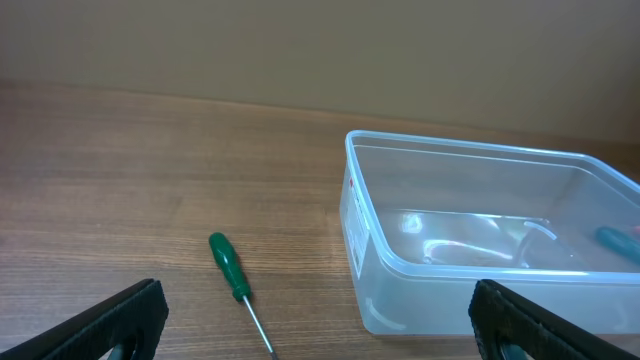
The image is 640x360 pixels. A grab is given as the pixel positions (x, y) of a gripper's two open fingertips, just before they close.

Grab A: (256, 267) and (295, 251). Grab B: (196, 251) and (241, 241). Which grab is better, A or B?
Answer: B

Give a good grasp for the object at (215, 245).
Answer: [[208, 277], [251, 262]]

